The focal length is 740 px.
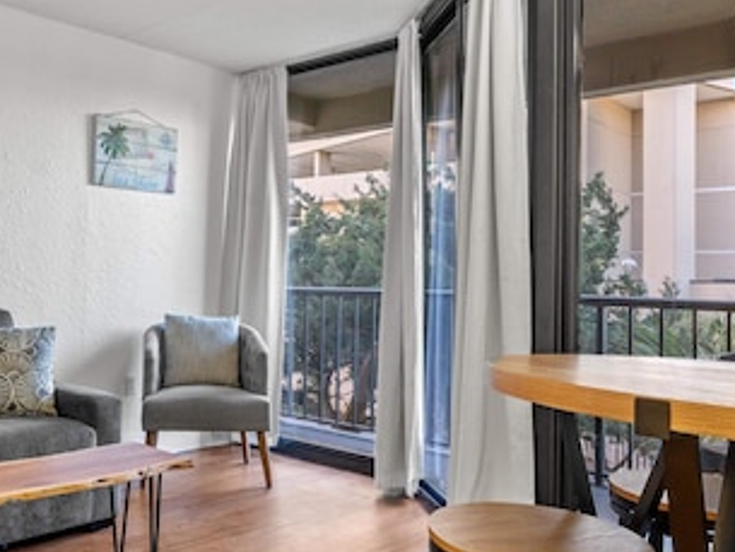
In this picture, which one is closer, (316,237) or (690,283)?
(690,283)

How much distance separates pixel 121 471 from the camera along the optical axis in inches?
90.0

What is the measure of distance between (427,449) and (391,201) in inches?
49.8

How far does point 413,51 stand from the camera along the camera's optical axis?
390 centimetres

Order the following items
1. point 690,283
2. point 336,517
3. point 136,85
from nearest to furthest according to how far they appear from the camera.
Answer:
point 690,283, point 336,517, point 136,85

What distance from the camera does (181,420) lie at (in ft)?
11.9

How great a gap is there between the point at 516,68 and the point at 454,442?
1355 millimetres

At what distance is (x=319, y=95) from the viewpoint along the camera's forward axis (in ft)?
15.4

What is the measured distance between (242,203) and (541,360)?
3176 mm

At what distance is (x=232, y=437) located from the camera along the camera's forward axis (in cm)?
465

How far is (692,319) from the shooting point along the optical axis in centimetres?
241

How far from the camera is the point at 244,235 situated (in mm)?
4534

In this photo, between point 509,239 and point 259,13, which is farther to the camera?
point 259,13

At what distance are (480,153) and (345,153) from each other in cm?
190

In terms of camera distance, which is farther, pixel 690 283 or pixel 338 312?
pixel 338 312

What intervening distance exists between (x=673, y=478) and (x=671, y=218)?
139cm

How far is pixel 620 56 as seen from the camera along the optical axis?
2.54 meters

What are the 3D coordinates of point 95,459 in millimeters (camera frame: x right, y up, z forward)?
(-931, -627, 2419)

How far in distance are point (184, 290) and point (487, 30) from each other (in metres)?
2.43

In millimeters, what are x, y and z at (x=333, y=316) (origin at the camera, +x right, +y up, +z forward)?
(-231, -256, 4663)

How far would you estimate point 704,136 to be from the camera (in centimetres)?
235

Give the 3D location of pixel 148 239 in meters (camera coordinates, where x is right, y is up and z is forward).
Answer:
(-1.29, 0.21, 4.20)

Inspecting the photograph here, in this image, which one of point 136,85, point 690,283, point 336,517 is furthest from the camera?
point 136,85
